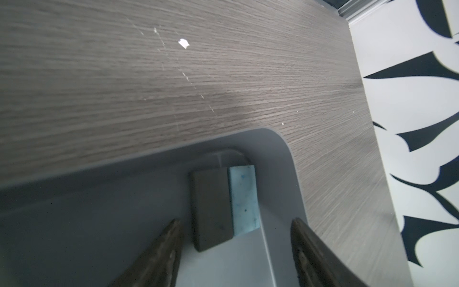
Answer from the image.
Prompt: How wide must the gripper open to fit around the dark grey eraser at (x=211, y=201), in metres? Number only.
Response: 0.025

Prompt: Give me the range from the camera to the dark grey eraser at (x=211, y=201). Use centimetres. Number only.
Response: 10.0

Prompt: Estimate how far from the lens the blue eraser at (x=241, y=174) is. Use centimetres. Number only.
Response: 11.5

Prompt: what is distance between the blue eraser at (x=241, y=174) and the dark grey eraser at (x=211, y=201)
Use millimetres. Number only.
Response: 28

